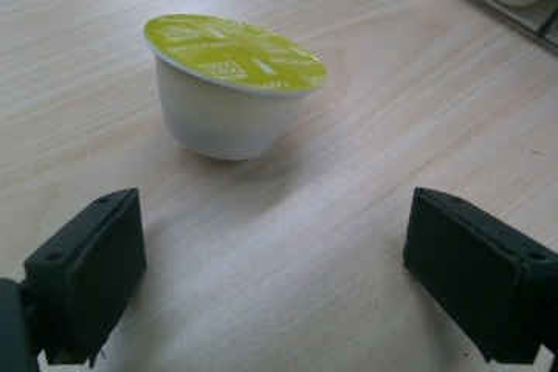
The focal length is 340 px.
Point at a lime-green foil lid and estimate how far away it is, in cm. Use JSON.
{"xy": [223, 50], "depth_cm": 9.1}
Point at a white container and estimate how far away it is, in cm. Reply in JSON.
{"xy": [228, 98], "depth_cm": 8.5}
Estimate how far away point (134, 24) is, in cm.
15.5
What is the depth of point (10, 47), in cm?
14.8
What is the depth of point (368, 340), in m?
0.092
